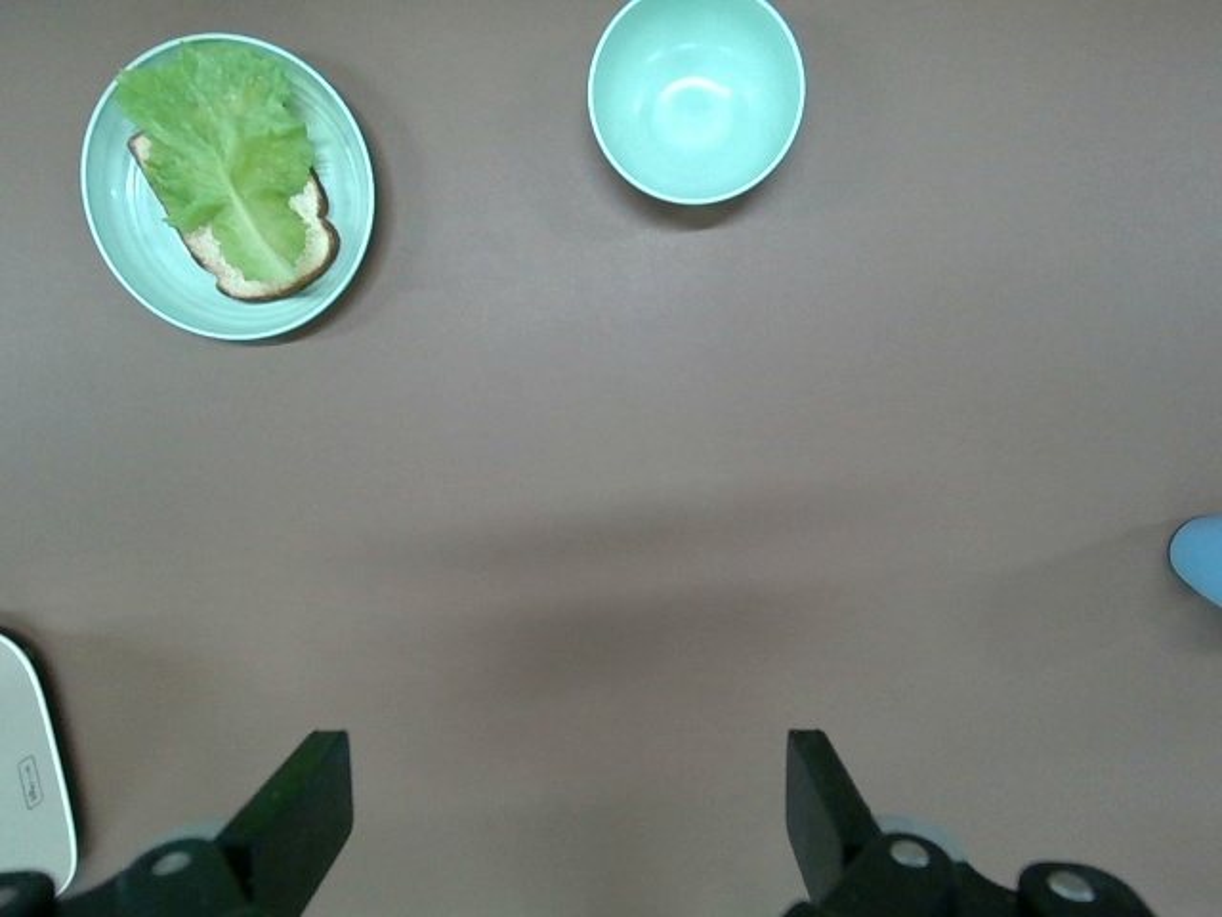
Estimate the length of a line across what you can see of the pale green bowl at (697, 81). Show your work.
Real size: about 13.5 cm
Edge pixels: (589, 102), (802, 102)
Size in pixels = 802 - 589 = 213 px
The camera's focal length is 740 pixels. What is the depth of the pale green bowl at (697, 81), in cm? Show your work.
Depth = focal length * real size / size in pixels = 740 * 13.5 / 213 = 46.9 cm
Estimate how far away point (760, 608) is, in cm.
55.9
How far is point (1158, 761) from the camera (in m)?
0.574
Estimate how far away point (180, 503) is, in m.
0.552
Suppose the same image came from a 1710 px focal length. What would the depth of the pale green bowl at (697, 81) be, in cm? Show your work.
Depth = focal length * real size / size in pixels = 1710 * 13.5 / 213 = 108.4 cm
